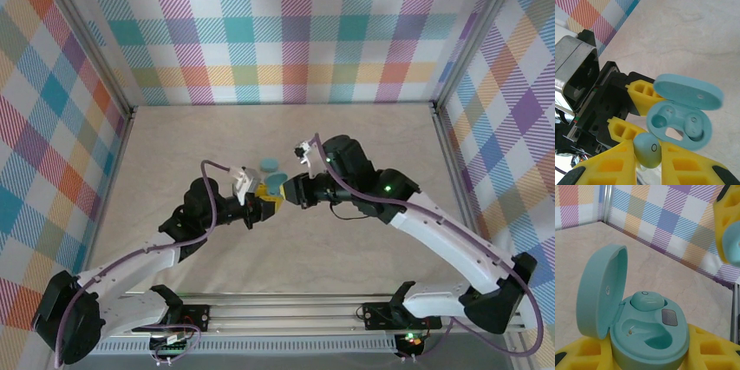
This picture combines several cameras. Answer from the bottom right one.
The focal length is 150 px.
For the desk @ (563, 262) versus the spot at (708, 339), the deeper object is the desk @ (563, 262).
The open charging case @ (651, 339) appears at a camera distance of 7.7 centimeters.
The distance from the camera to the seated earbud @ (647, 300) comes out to 9.2 centimeters.
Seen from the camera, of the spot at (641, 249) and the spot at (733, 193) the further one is the spot at (641, 249).
